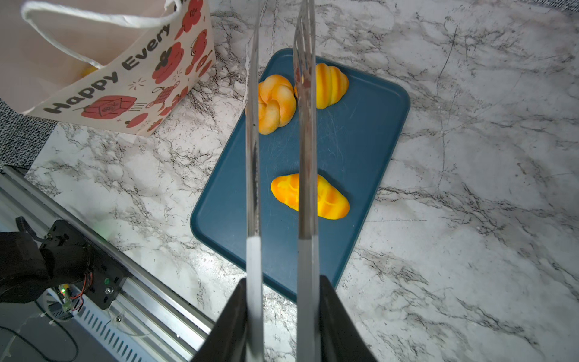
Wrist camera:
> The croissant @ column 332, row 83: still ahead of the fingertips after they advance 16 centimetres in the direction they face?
yes
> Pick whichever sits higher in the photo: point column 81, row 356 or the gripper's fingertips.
the gripper's fingertips
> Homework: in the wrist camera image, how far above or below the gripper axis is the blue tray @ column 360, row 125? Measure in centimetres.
0.3 up
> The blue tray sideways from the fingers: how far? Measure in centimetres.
13.7 right
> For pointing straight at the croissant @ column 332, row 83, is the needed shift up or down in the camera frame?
up
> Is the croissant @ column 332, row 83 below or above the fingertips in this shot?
above
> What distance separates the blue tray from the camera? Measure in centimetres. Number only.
35.9
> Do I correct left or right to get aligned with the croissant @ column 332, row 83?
right
